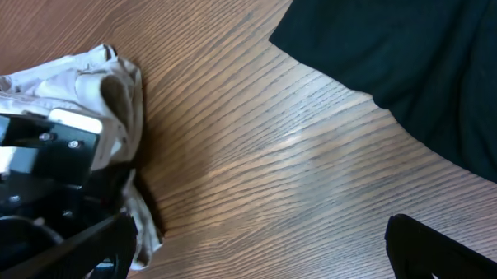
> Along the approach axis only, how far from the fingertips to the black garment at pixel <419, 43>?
around 13.6 cm
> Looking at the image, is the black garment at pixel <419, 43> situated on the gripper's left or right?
right
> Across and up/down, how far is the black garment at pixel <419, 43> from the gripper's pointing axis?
right: 11.8 cm, then up: 4.8 cm
